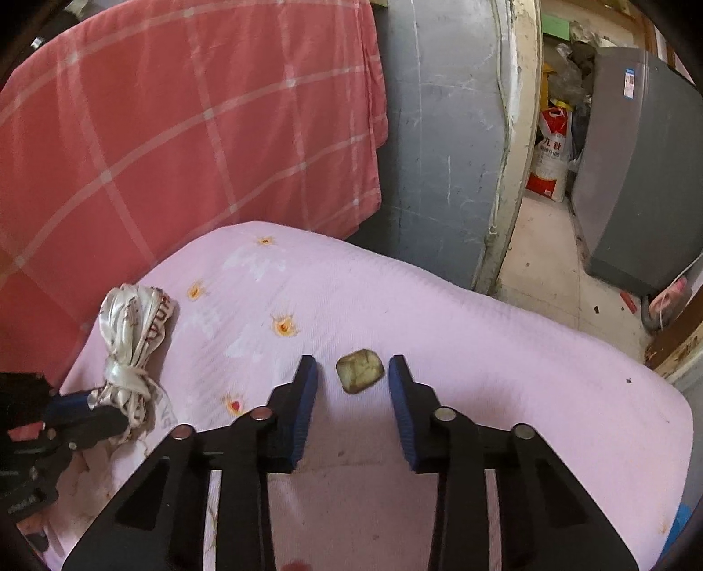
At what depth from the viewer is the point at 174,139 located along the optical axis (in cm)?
16.2

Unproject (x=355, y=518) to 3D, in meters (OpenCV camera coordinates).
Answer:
(0.003, 0.088, 0.078)

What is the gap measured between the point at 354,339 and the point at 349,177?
1.054ft

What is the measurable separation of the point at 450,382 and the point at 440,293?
5.2cm

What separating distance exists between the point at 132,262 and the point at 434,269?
24.77 inches

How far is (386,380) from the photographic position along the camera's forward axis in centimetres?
11.5

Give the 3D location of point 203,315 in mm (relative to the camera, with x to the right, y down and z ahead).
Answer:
(-85, 13, 141)

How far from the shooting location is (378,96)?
341 mm

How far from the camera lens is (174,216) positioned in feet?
0.667

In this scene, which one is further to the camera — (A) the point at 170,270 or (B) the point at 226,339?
(A) the point at 170,270

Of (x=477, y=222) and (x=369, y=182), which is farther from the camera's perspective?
(x=477, y=222)

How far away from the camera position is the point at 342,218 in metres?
0.420

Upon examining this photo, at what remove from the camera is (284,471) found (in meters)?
0.067

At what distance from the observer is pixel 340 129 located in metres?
0.317

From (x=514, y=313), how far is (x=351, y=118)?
0.331 meters

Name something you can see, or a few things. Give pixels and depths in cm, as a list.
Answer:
- pink floral-print cloth (483, 334): 12.1 cm
- red checked fabric (176, 132): 16.0 cm

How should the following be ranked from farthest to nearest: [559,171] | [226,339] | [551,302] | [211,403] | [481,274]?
[559,171] → [551,302] → [481,274] → [226,339] → [211,403]

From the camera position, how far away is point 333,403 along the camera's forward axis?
0.366 ft
